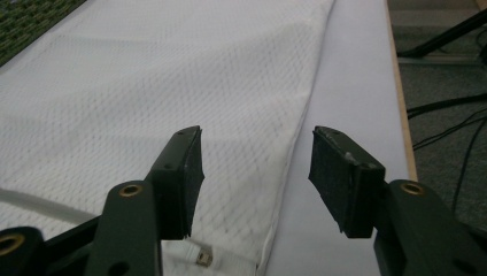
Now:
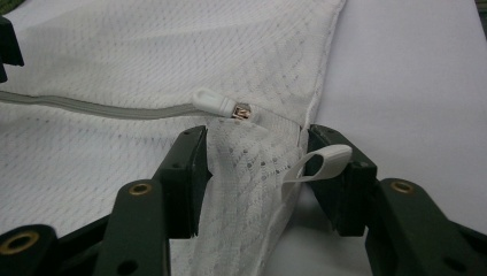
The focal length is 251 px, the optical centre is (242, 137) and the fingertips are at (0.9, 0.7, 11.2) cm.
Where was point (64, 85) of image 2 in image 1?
[40, 183]
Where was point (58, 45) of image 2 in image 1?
[35, 137]
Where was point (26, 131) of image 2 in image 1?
out of view
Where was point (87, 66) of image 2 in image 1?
[64, 158]
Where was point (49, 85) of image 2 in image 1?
[24, 180]
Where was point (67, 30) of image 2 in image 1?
[46, 123]
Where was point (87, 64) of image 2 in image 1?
[64, 157]
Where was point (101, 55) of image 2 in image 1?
[79, 148]
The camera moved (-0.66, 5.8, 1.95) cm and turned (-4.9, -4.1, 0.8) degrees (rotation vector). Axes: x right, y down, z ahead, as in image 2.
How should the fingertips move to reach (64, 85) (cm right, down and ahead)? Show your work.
Match in image 1: (40, 183)
Lens distortion: small
Corrected for the turn = (40, 183) rotated by (4.9, 4.1, -0.8) degrees = (71, 162)
Shift in y = 162 - 85 = 77 px
Pixels from centre = 162 - 137 = 25 px
Depth = (focal length * move down - pixels from centre * move ahead) / shift = (251 * 5.8 - 25 * 1.95) / 77 = (1455.8 - 48.75) / 77 = 1407.05 / 77 = 18.3 cm
Right of the camera ≈ -13.2 cm
Down from the camera ≈ -3.8 cm
From the fingertips = (right, down, depth) - fingertips = (-13.2, -3.8, 18.3) - (0.9, 0.7, 11.2) = (-14.1, -4.5, 7.1) cm
Would the fingertips close on that exact spot? no
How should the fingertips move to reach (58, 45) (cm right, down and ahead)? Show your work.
Match in image 1: (35, 137)
Lens distortion: small
Corrected for the turn = (35, 137) rotated by (4.9, 4.1, -0.8) degrees = (63, 119)
Shift in y = 119 - 45 = 74 px
Pixels from centre = 119 - 137 = -18 px
Depth = (focal length * move down - pixels from centre * move ahead) / shift = (251 * 5.8 - (-18) * 1.95) / 74 = (1455.8 - (-35.1)) / 74 = 1490.9 / 74 = 20.1 cm
Right of the camera ≈ -15.1 cm
Down from the camera ≈ -7.5 cm
From the fingertips = (right, down, depth) - fingertips = (-15.1, -7.5, 20.1) - (0.9, 0.7, 11.2) = (-16.0, -8.2, 8.9) cm
Would the fingertips close on that exact spot? no
